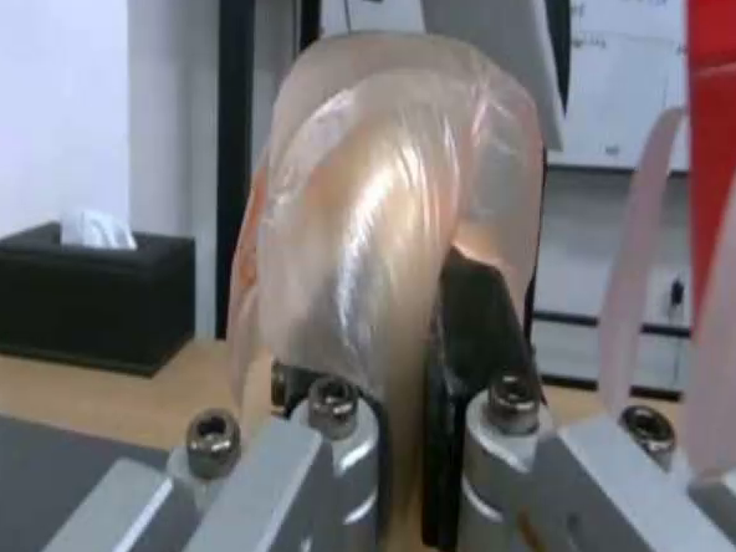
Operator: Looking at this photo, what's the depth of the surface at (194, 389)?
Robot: around 62.1 cm
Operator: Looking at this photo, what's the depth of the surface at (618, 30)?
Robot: around 249.7 cm
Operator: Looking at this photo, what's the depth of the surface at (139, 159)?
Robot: around 77.8 cm
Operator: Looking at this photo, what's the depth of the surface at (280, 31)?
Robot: around 137.9 cm
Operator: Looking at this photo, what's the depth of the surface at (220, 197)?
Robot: around 87.5 cm
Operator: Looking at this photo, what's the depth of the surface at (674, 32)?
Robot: around 248.4 cm
